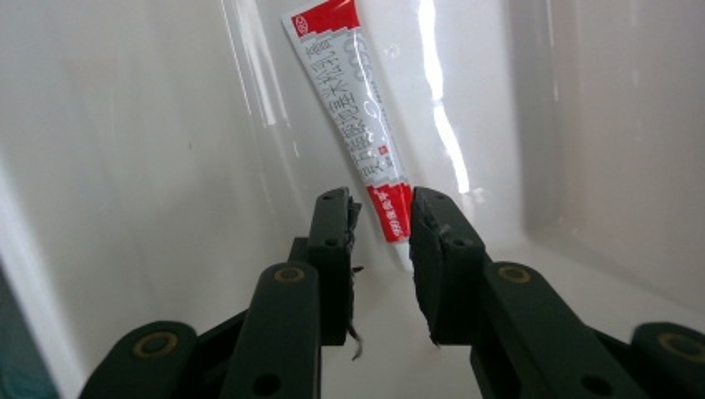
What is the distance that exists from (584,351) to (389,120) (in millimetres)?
140

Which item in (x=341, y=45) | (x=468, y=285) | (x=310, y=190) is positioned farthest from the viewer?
(x=310, y=190)

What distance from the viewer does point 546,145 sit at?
18.1 cm

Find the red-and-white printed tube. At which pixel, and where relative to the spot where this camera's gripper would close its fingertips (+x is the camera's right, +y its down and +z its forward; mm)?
[353,117], offset (-8, -44, 55)

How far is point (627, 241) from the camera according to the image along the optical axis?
0.189 meters

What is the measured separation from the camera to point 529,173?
0.185 meters

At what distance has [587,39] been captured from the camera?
16.8cm

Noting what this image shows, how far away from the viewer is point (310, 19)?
6.42 inches

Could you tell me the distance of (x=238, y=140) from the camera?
0.172 m

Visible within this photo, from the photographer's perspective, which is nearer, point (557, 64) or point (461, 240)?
point (461, 240)

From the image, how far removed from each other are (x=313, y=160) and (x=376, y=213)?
4.2 cm

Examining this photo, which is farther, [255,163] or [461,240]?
[255,163]

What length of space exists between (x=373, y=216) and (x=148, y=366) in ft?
0.467

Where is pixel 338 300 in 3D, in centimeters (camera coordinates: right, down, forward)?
(-0.3, 2.3, 8.2)

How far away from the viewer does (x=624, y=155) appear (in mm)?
180

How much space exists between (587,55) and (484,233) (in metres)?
0.098

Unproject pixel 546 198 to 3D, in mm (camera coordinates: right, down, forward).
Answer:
(101, 0, 188)

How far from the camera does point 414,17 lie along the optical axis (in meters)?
0.169
